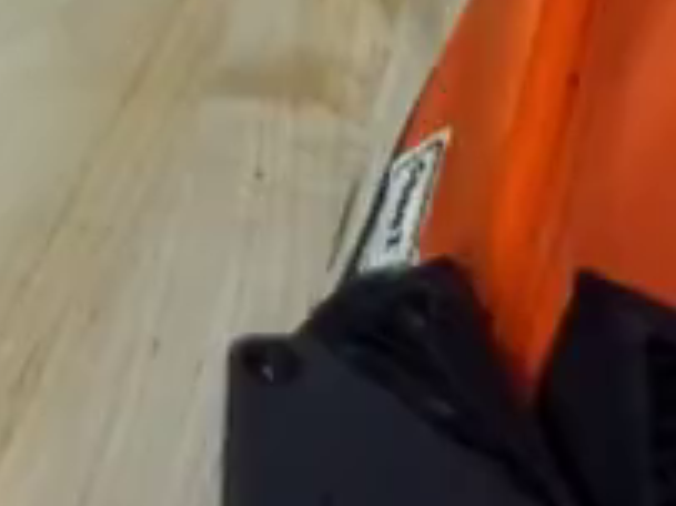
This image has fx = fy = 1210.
Q: Is the spot at pixel (x=128, y=54) more distant from the camera than 800 mm? (Y/N)
A: N.
Q: dist the spot at pixel (x=188, y=367) to the spot at pixel (x=238, y=144) in mm?
A: 68
Q: At what distance from the camera does the spot at pixel (x=51, y=134) appear in mm?
A: 313
Q: camera to the spot at pixel (x=238, y=144) distance pls
Use mm.
A: 316
Q: Camera-to-spot at pixel (x=188, y=367) range in mm?
A: 276
Q: Please tell me the depth of the spot at pixel (x=111, y=248) as seen from the camera. Use mm.
A: 294
Q: Taking depth into account, what's the distance between the spot at pixel (x=234, y=307) and the spot at pixel (x=111, y=248) in mm?
A: 35
Q: Could you check if the spot at pixel (x=234, y=307) is closer to the camera than 620 mm? (Y/N)
A: Y.
